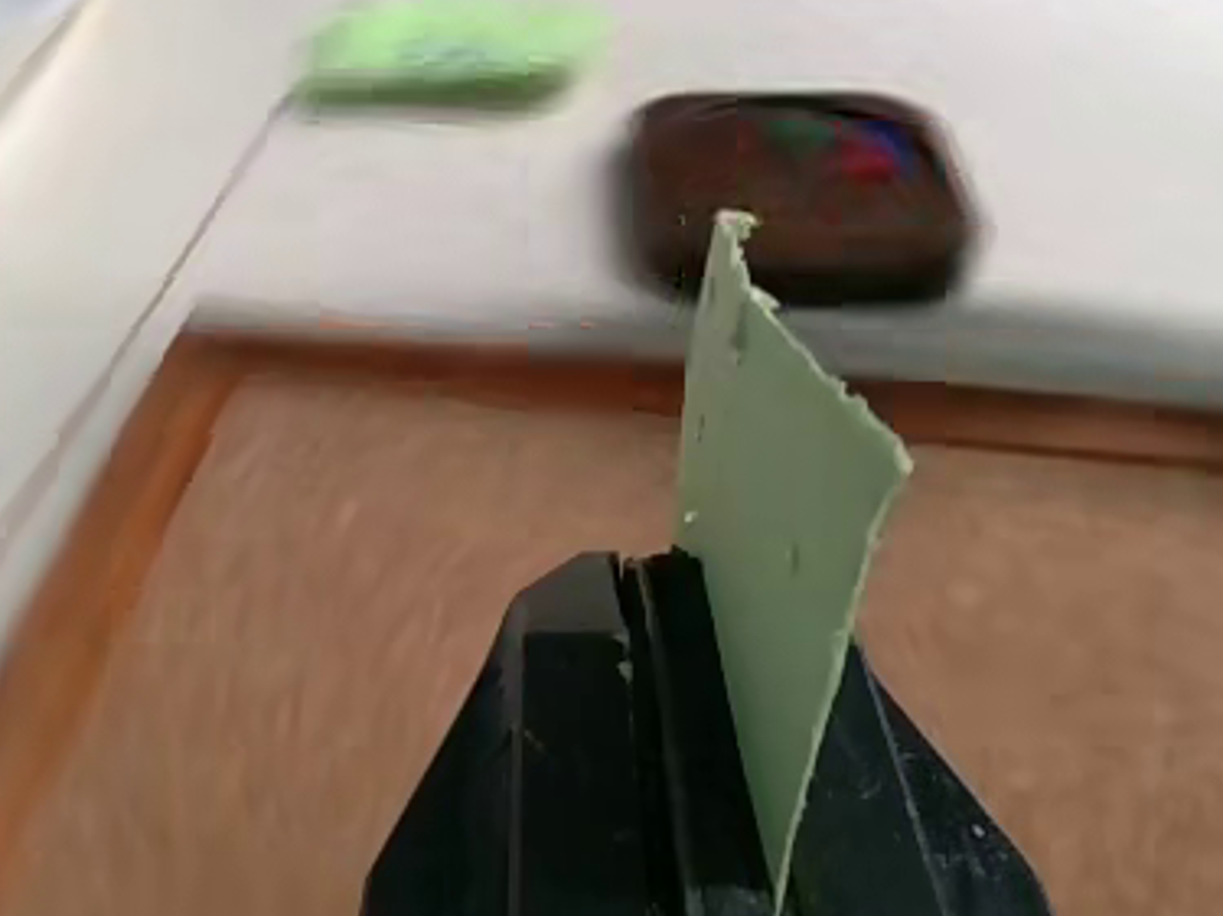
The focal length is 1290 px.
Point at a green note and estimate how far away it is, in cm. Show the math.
Pixel: (445, 47)
Edge pixels: (311, 50), (598, 50)
Apparent span = 598 - 311 = 287 px
Physical span: about 9.2 cm
Depth = focal length * physical span / apparent span = 1290 * 9.2 / 287 = 41.4 cm
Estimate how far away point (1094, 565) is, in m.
0.254
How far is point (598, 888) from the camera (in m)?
0.062
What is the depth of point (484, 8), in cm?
42.4
